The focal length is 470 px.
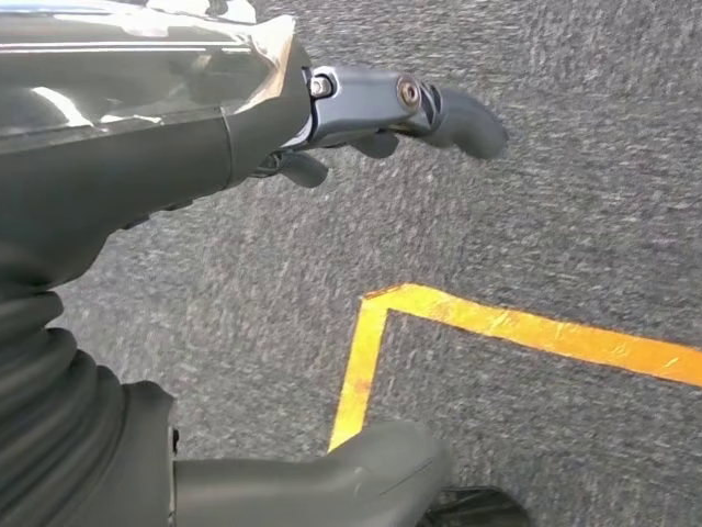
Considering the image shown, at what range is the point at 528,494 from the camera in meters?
0.587

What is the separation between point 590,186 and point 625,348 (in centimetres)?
22.0

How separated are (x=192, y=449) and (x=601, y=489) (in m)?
0.617

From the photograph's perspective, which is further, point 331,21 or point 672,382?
point 331,21

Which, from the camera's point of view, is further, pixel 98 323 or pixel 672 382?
pixel 98 323

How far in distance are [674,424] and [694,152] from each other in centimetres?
34.8

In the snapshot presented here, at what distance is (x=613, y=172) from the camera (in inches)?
23.94

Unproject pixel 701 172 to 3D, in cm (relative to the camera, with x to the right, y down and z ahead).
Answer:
(45.1, -11.7, 56.8)

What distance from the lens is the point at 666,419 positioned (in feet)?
1.778

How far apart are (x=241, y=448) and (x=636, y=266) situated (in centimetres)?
63.7

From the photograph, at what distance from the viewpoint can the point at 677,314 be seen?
555 mm

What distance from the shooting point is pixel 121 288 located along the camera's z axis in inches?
35.03

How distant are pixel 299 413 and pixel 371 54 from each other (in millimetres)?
582

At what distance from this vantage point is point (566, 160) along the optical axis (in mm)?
633

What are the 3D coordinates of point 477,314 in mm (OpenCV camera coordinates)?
(178, 71, 647)

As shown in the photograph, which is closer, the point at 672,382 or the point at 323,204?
the point at 672,382

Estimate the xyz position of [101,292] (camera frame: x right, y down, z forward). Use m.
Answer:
(-0.456, 0.054, 0.906)

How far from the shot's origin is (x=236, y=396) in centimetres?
77.0

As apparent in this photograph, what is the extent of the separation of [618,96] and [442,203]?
28.2 centimetres

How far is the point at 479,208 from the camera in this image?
66.9 cm

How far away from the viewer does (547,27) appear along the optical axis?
26.45 inches
